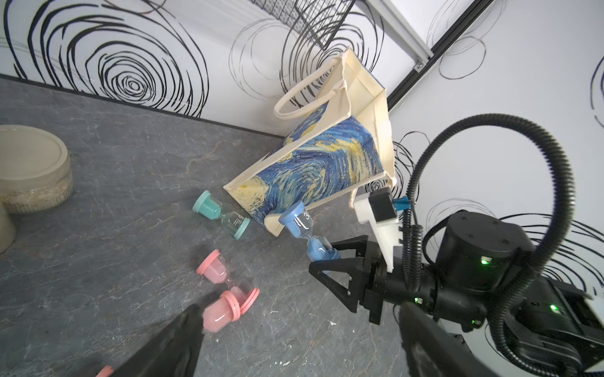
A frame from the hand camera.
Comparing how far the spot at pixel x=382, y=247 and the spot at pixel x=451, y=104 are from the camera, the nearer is the spot at pixel x=382, y=247.
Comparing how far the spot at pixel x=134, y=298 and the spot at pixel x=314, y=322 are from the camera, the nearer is the spot at pixel x=134, y=298.
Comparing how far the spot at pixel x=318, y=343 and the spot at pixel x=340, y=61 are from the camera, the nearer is the spot at pixel x=318, y=343.
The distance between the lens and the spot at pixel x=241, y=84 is 564 millimetres.
